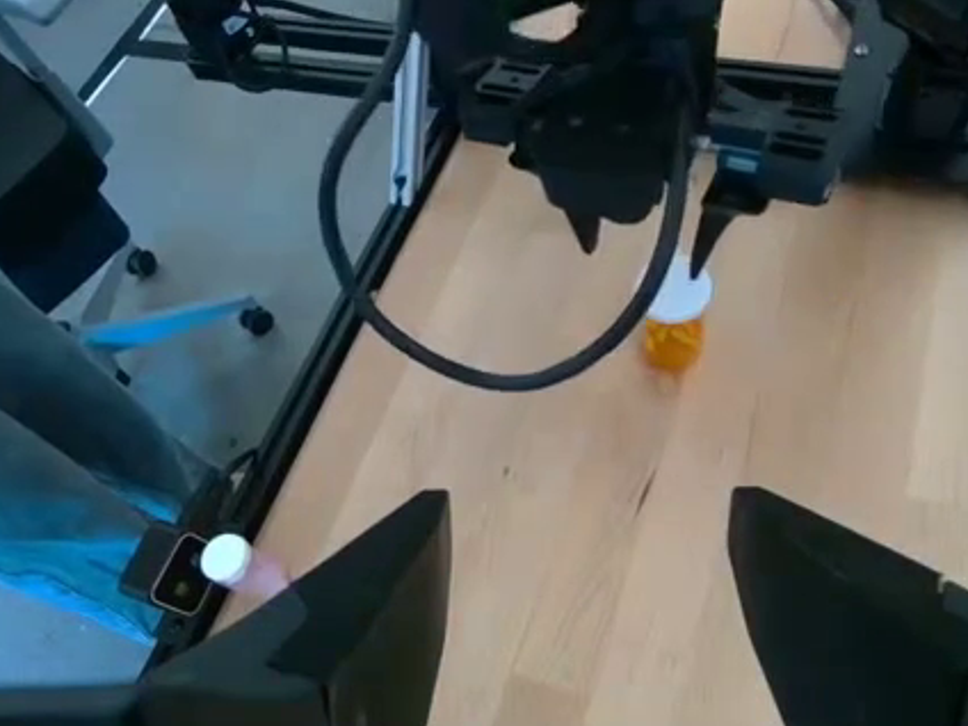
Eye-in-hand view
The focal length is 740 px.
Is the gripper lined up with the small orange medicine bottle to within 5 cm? Nope.
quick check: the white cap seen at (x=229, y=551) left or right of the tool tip The white cap seen at (x=229, y=551)? left.
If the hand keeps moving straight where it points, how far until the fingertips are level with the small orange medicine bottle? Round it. Roughly 32 cm.
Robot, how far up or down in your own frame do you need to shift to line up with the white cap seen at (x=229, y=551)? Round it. 18 cm down in the wrist view.
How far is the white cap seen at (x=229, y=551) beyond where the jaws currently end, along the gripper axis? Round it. Approx. 26 cm.
